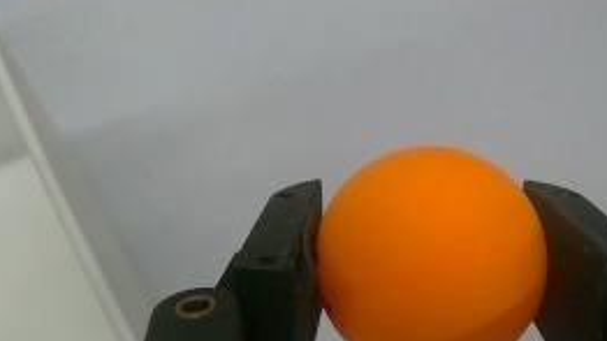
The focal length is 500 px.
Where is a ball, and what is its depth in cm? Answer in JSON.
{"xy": [457, 307], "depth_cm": 8.0}
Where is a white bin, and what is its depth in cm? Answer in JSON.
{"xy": [15, 298], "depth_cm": 20.2}
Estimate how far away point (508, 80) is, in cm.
28.0
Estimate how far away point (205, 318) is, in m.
0.07
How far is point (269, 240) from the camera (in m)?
0.08
